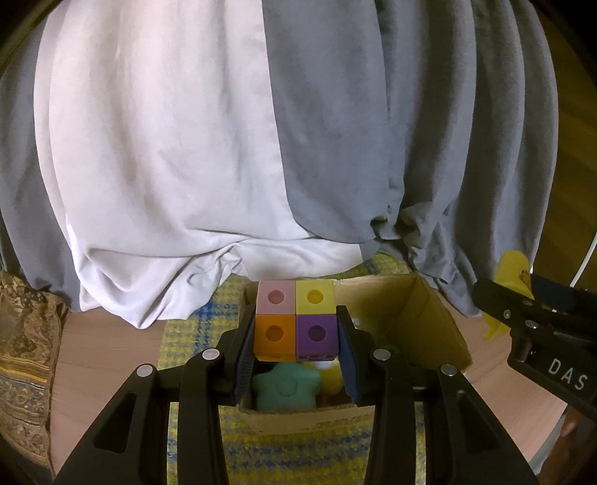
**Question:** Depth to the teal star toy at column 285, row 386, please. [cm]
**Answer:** 21.0 centimetres.

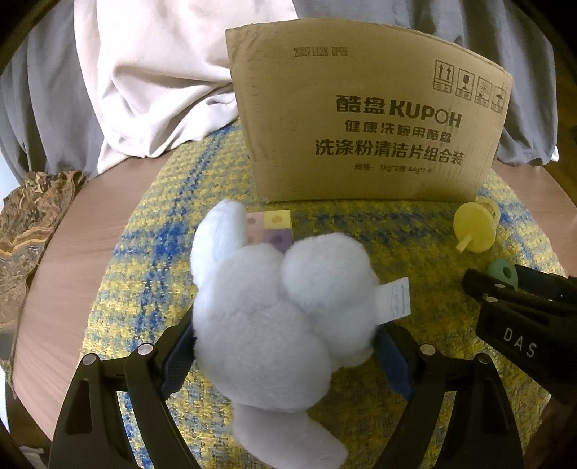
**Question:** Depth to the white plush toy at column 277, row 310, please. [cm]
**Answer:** 7.7 centimetres.

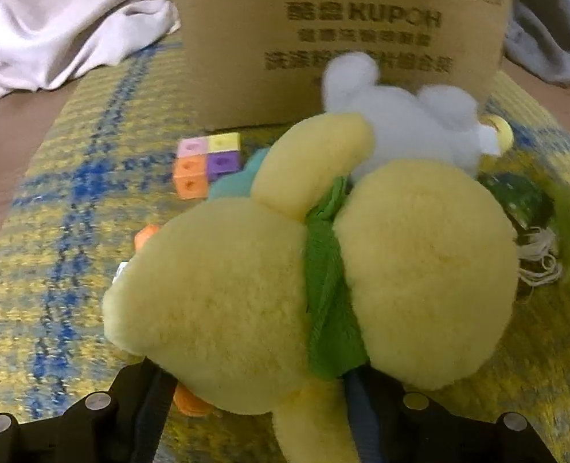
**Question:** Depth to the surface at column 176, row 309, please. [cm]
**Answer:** 8.4 centimetres.

